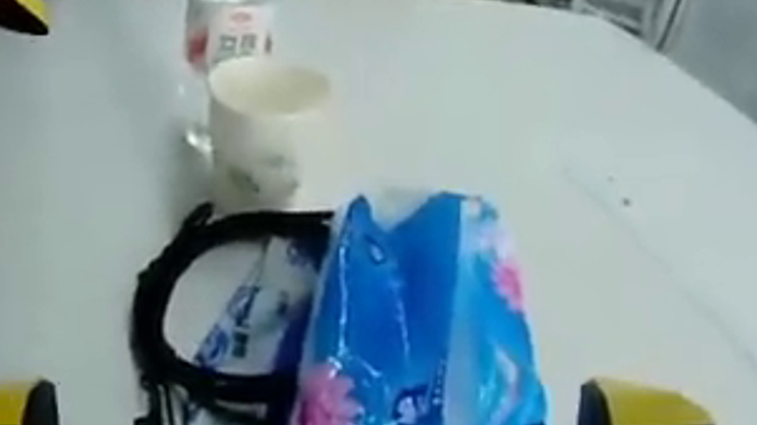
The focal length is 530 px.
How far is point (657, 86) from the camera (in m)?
0.724
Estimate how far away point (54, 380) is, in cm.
21.7
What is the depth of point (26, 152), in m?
0.350
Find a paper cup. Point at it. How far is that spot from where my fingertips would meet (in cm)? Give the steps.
Where the fingertips would meet: pixel (350, 374), depth ~ 12.8 cm
Paper cup: pixel (272, 142), depth ~ 29.1 cm
Ahead = object depth - fingertip depth = 29.1 - 12.8 = 16.3 cm
Right of the fingertips ~ -3.0 cm
Down from the fingertips ~ -6.4 cm
Total distance = sqrt(ahead**2 + right**2 + down**2) = sqrt(16.3**2 + (-3.0)**2 + (-6.4)**2) = 17.8 cm
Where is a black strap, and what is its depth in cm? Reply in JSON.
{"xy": [245, 401], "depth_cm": 21.2}
